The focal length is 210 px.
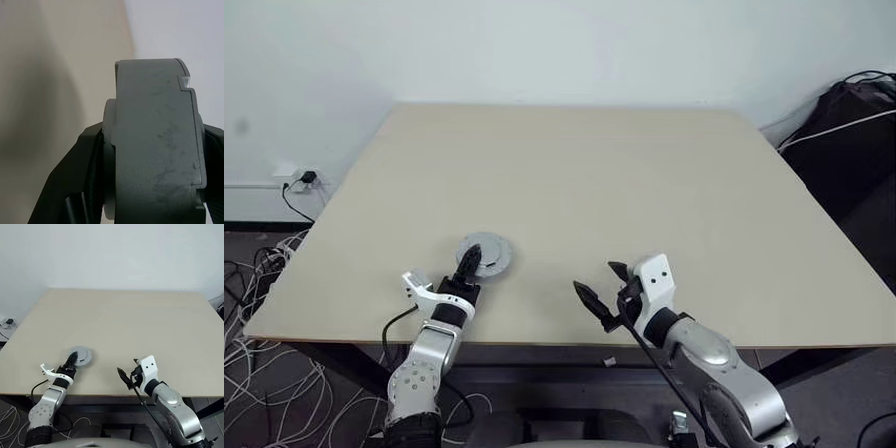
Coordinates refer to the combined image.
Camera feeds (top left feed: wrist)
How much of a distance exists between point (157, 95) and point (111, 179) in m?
0.035

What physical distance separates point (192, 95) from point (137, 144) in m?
0.028

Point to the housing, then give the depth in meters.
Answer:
(156, 148), 0.067 meters

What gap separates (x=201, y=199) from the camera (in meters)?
0.062

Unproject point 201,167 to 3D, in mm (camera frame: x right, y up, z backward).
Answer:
(29, -18, -64)

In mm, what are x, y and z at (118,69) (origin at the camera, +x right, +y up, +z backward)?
(3, 19, -90)

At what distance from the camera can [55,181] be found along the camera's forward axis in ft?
0.204

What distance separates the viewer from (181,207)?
6.1cm

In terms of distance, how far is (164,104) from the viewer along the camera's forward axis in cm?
7.5

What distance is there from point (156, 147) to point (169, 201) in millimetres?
17

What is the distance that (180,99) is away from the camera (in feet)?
0.247

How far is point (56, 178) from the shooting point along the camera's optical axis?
0.207 feet

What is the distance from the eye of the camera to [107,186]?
2.92 inches

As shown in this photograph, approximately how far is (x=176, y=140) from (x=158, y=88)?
0.073 feet

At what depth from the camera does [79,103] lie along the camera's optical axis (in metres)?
0.180
